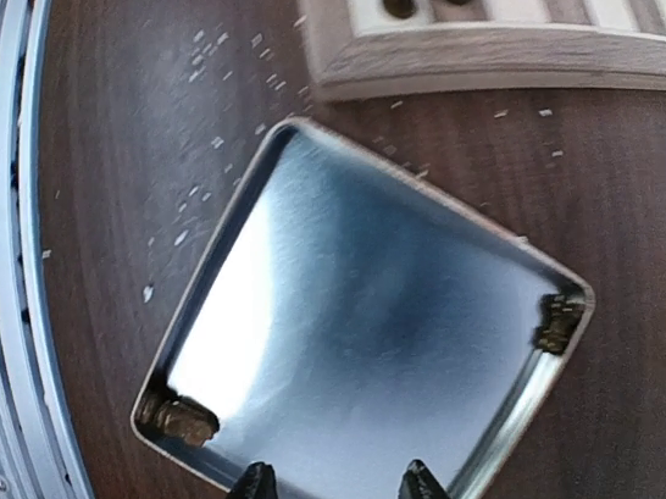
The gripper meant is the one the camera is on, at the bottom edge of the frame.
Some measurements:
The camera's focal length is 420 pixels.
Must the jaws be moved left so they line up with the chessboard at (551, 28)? Nope.
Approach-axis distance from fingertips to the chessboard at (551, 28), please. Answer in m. 0.122 m.
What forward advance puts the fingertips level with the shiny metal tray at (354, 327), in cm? 9.2 cm.
